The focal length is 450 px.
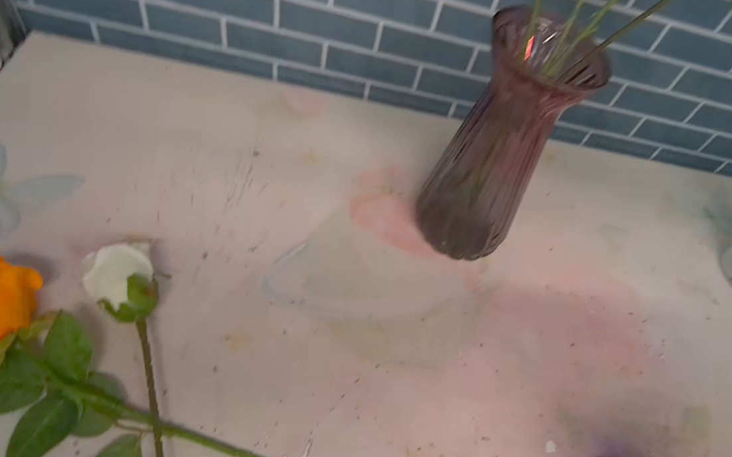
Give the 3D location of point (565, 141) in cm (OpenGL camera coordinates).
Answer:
(31.7, 12.8, -68.5)

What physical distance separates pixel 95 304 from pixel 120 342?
0.133ft

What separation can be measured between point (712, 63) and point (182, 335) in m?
0.71

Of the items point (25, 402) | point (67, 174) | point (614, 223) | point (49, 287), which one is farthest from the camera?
point (614, 223)

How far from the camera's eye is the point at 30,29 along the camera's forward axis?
594 millimetres

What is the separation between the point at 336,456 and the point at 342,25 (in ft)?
1.50

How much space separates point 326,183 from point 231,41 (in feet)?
0.76

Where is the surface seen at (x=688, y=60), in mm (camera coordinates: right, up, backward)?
(436, 212, -571)

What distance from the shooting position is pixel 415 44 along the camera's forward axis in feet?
1.90

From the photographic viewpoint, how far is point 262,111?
55.2cm

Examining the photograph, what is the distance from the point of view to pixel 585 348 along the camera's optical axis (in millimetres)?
439

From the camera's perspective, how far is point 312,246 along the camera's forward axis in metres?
0.46

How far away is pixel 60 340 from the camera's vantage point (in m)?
0.35

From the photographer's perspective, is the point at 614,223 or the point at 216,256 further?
the point at 614,223

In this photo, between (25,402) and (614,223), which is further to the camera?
(614,223)

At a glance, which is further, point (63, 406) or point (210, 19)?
point (210, 19)

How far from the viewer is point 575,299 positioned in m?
0.47

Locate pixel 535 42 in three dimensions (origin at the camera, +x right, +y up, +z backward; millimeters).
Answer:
(143, 145, -366)

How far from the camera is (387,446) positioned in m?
0.36

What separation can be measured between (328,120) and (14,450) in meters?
0.41

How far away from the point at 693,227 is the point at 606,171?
0.433ft

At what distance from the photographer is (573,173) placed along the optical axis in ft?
1.93

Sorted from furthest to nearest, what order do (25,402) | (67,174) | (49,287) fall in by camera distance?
(67,174) → (49,287) → (25,402)
